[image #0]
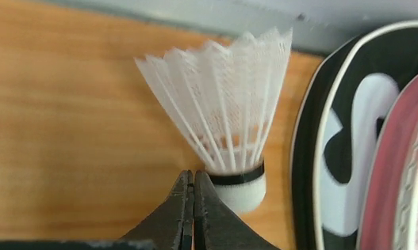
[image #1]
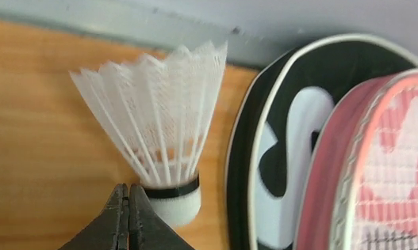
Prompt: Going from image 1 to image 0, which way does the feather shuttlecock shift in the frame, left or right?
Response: right

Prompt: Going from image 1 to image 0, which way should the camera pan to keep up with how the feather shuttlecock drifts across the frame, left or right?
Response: right

